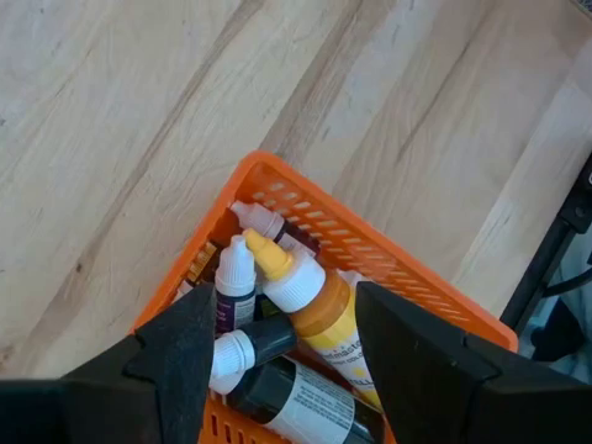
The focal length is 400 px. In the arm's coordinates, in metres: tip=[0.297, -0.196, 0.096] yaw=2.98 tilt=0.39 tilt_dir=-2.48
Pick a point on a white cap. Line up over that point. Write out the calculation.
White cap: at (236, 273)
Where the gripper would land: (232, 262)
Error right in the image: about 0.002 m
Error up in the image: about -0.005 m
Image right, in the arm's axes = (cos(yaw), sin(yaw)) = (cos(2.98), sin(2.98)) = (-0.987, 0.161)
Image up, in the arm's axes = (-sin(yaw), cos(yaw)) = (-0.161, -0.987)
Move = error right * image right + error up * image up = 0.002 * (-0.987, 0.161) + (-0.005) * (-0.161, -0.987) = (-0.001, 0.005) m
Goal = tip + move = (0.297, -0.196) + (-0.001, 0.005) = (0.296, -0.191) m
Distance to move = sqrt((-0.001)^2 + 0.005^2) = 0.005 m
Already lined up (within 0.02 m)? 0.005 < 0.02, so yes
